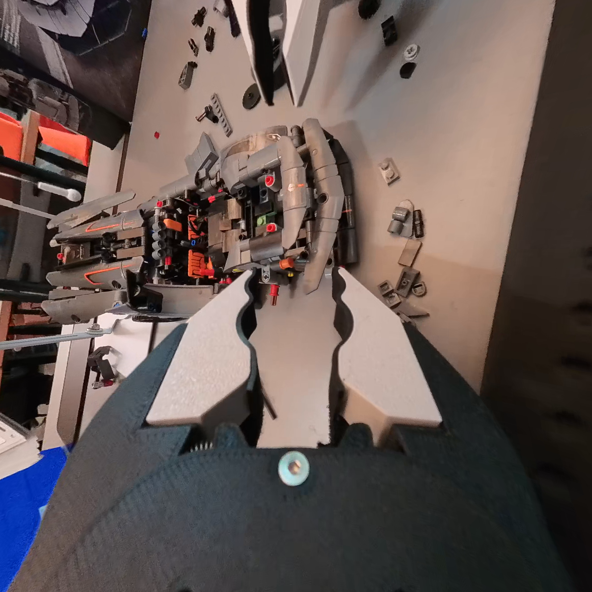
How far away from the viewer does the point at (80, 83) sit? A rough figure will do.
Approximately 35cm.
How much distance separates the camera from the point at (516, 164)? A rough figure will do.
That's 13cm.
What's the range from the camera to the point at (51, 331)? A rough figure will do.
It's about 157cm away.
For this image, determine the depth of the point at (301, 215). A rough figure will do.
That's 14cm.
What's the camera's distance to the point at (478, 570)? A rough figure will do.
It's about 4cm away.
